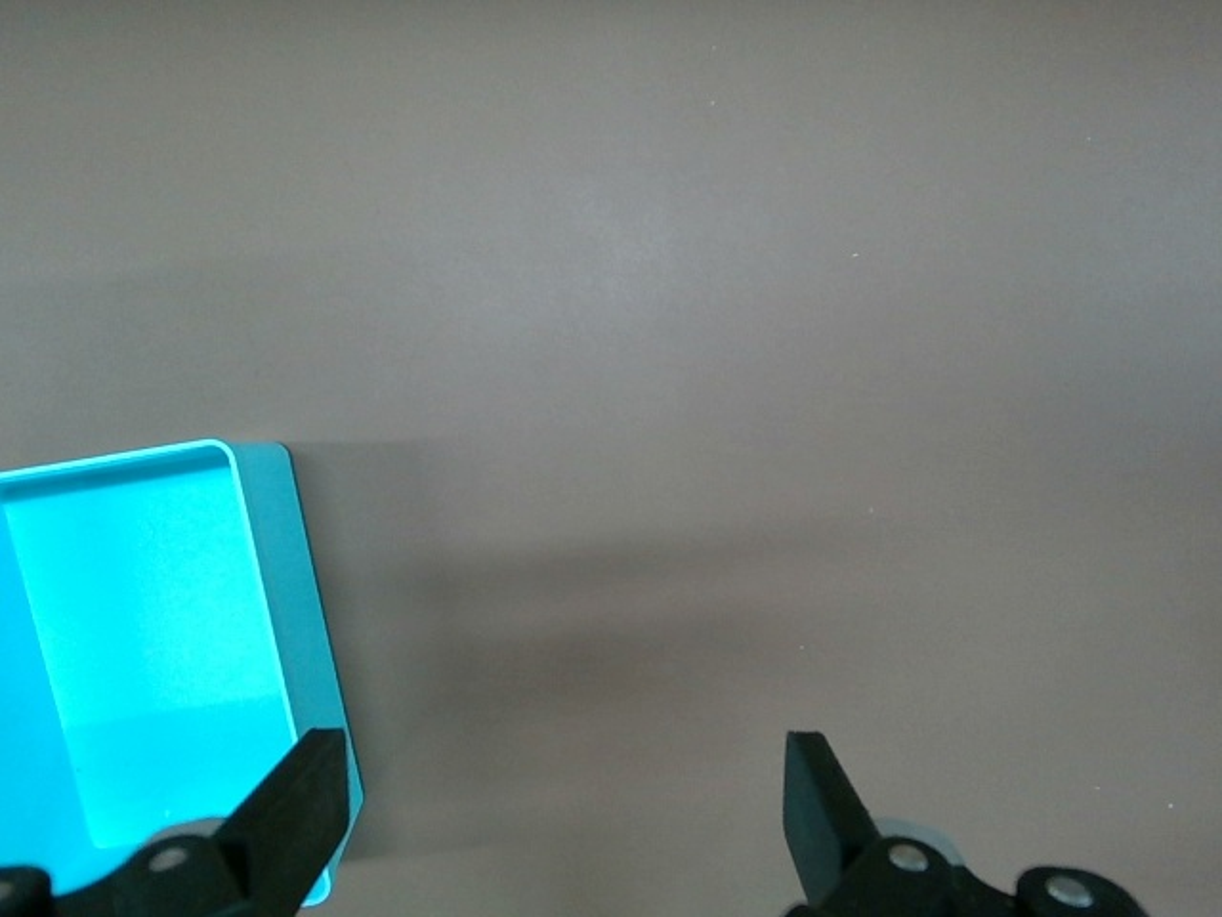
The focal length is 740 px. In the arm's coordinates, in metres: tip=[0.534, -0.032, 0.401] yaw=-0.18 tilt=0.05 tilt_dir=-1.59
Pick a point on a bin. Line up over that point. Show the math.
Bin: pixel (287, 612)
Where the gripper would land: (599, 473)
Offset right in the picture ≈ -0.215 m
Offset up in the picture ≈ -0.082 m
Picture right, in the arm's axes = (cos(yaw), sin(yaw)) = (cos(-0.18), sin(-0.18)) = (0.984, -0.179)
Picture up, in the arm's axes = (-sin(yaw), cos(yaw)) = (0.179, 0.984)
Move = offset right × picture right + offset up × picture up = -0.215 × (0.984, -0.179) + (-0.082) × (0.179, 0.984) = (-0.226, -0.042) m
New position = tip + move = (0.534, -0.032) + (-0.226, -0.042) = (0.308, -0.074) m
Distance to move = √((-0.226)² + (-0.042)²) = 0.230 m
Lined up already (within 0.02 m)? 0.230 ≥ 0.02, so no
